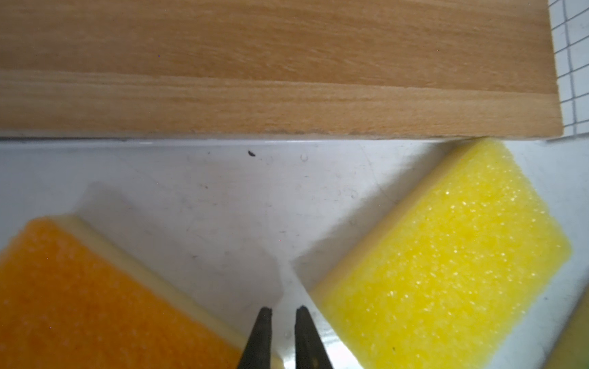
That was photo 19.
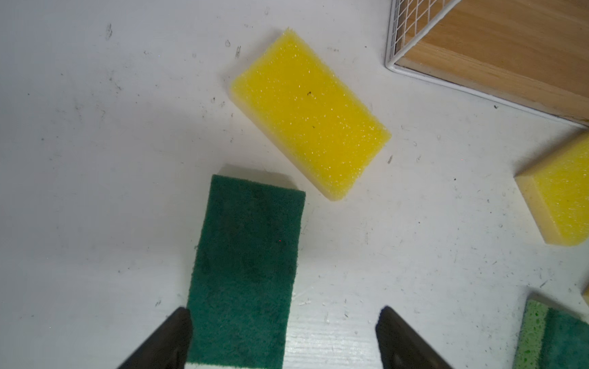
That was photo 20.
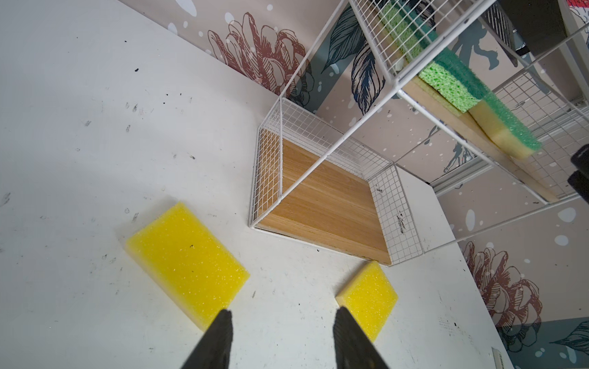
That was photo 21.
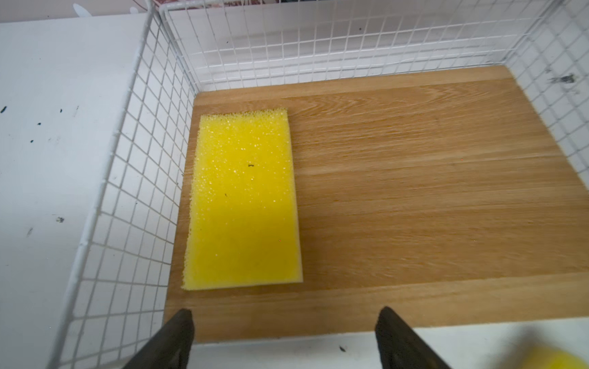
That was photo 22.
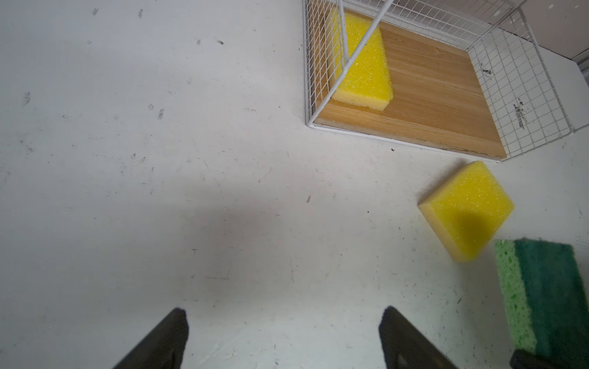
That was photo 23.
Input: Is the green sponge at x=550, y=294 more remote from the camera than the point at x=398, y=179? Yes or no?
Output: No
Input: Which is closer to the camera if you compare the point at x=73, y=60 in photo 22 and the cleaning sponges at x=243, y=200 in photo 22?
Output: The cleaning sponges at x=243, y=200 in photo 22
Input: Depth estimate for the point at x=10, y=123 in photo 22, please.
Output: 21.9 centimetres
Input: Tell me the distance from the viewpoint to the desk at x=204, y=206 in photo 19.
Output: 10.6 centimetres
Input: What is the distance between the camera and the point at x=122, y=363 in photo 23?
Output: 6.3 centimetres
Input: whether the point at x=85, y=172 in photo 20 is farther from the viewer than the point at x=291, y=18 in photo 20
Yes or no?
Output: No
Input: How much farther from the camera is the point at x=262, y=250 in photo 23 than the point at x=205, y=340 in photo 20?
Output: 5.5 centimetres
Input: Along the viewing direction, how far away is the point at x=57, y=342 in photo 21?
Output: 16.8 centimetres
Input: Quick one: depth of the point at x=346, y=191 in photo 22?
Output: 17.1 centimetres
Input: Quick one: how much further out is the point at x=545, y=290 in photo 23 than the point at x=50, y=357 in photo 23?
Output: 5.1 centimetres
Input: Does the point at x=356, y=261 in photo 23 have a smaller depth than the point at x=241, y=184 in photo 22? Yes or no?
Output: No
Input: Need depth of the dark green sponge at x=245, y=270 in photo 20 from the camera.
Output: 15.4 centimetres
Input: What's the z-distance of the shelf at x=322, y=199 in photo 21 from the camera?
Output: 42.4 centimetres
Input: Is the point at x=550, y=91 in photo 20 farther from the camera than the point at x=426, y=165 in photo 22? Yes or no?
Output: Yes
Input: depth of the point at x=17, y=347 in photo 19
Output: 7.3 centimetres
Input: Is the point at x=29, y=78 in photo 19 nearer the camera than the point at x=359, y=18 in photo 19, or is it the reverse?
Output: The point at x=29, y=78 in photo 19
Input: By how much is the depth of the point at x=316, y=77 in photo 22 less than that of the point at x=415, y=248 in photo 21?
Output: 33.7 centimetres
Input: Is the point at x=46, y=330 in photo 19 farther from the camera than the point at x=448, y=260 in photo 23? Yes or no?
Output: No
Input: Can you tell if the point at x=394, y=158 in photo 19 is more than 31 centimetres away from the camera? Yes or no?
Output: No
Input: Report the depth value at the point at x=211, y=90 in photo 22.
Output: 21.6 centimetres
